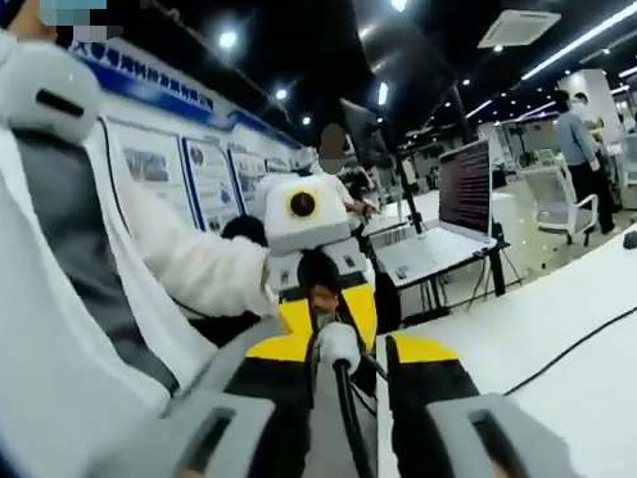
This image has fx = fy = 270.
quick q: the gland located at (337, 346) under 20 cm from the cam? yes
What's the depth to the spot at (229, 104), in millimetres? 2965 mm
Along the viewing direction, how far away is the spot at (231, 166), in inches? 107.3 in
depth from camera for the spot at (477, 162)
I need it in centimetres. 55.3 cm
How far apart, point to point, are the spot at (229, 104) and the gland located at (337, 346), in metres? 3.504 m
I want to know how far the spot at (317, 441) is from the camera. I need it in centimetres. 27.6 cm
